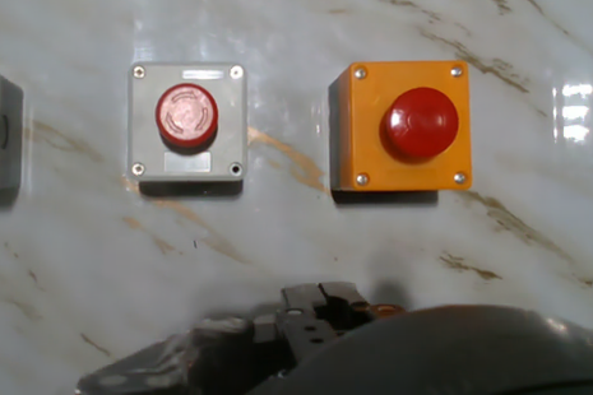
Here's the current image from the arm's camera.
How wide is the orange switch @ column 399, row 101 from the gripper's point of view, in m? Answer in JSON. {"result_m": 0.083}
